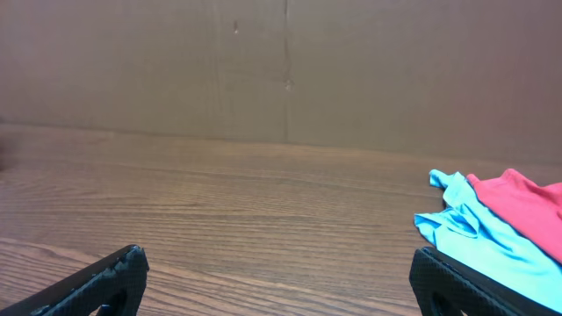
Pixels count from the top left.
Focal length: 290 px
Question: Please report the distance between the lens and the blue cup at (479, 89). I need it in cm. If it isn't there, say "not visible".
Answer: not visible

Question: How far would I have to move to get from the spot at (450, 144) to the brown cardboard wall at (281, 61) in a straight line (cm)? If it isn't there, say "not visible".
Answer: 38

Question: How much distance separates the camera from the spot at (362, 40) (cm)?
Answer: 52

